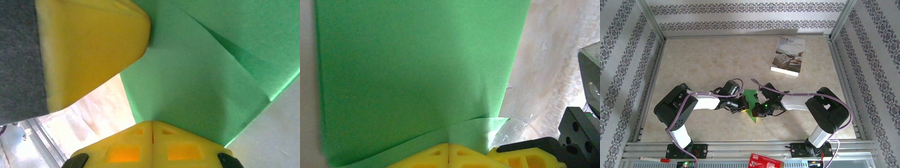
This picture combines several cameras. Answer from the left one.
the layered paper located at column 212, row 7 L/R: Right.
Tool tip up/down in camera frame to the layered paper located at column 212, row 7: Up.
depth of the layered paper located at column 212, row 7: 5.9 centimetres.
